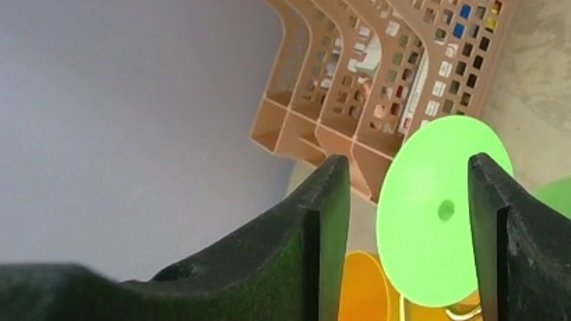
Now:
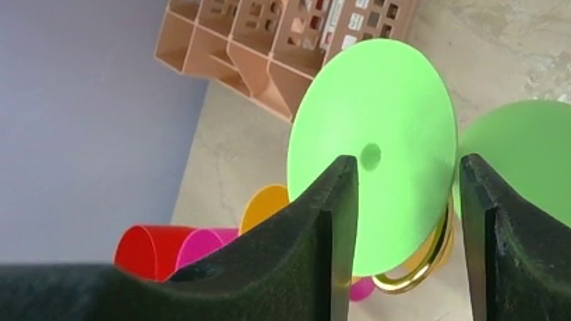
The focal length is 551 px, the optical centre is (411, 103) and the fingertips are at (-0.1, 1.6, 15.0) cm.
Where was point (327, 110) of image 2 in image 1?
[409, 173]
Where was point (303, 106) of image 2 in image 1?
[386, 182]
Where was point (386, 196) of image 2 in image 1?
[454, 239]
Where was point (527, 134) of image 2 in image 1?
out of view
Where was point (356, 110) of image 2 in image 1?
[432, 172]
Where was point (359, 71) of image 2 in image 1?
[435, 142]
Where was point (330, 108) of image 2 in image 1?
[411, 170]
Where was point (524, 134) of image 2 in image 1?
out of view
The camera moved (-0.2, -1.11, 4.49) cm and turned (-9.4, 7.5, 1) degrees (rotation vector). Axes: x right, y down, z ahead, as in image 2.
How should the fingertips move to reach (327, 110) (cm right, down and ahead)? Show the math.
Same point in image 1: (409, 173)
Lens distortion: small
Without the rotation = (409, 173) rotated by (9.4, -7.5, -1) degrees = (337, 83)
Shift in y = 83 - 110 = -27 px
Pixels from centre = 83 - 103 = -20 px
Depth = (focal length * move down - pixels from centre * move ahead) / shift = (551 * (-1.11) - (-20) * 4.49) / (-27) = (-611.61 - (-89.8)) / (-27) = -521.81 / (-27) = 19.3 cm
Right of the camera = (x - centre x) * depth / focal length = (327 - 411) * 19.3 / 551 = -2.9 cm
Down from the camera = (y - centre y) * depth / focal length = (110 - 103) * 19.3 / 551 = 0.2 cm
Offset = (right, down, depth) - fingertips = (-2.9, 0.2, 19.3) - (-0.1, 1.6, 15.0) = (-2.8, -1.4, 4.3) cm
If I closed now, would that point be between the fingertips? no
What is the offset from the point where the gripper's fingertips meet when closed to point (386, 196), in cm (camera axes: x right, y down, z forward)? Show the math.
Same point in image 1: (454, 239)
Lens distortion: small
Without the rotation = (454, 239) rotated by (9.4, -7.5, -1) degrees = (383, 146)
Shift in y = 146 - 196 = -50 px
Pixels from centre = 146 - 103 = 43 px
Depth = (focal length * move down - pixels from centre * move ahead) / shift = (551 * (-1.11) - 43 * 4.49) / (-50) = (-611.61 - 193.07) / (-50) = -804.68 / (-50) = 16.1 cm
Right of the camera = (x - centre x) * depth / focal length = (386 - 411) * 16.1 / 551 = -0.7 cm
Down from the camera = (y - centre y) * depth / focal length = (196 - 103) * 16.1 / 551 = 2.7 cm
Offset = (right, down, depth) - fingertips = (-0.7, 2.7, 16.1) - (-0.1, 1.6, 15.0) = (-0.6, 1.1, 1.1) cm
If I closed now, would that point be between the fingertips? maybe
